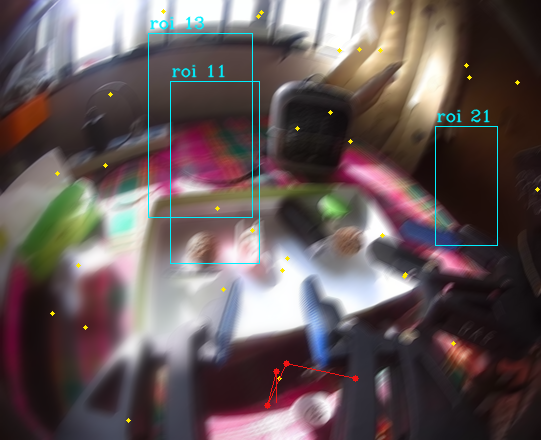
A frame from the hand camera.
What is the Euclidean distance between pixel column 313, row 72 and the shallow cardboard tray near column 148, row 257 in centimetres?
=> Around 63.6 centimeters.
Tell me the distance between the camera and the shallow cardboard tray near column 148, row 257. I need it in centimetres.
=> I'd say 15.8 centimeters.
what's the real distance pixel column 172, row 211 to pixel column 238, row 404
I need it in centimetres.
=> I get 19.3 centimeters.
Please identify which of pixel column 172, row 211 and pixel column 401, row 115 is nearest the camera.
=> Pixel column 172, row 211 sits closer.
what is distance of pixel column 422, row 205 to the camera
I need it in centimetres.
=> 30.7 centimeters or so.
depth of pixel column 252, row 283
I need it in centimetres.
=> Depth: 18.0 centimeters.
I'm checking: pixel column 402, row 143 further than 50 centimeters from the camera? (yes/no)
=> Yes
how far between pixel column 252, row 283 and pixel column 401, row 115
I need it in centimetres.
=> Somewhere around 75.2 centimeters.
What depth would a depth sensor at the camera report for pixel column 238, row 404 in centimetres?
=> Close to 11.1 centimeters.
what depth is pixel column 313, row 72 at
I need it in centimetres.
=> Depth: 48.3 centimeters.
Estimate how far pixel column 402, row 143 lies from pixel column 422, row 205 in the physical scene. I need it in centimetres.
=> The distance is about 58.3 centimeters.
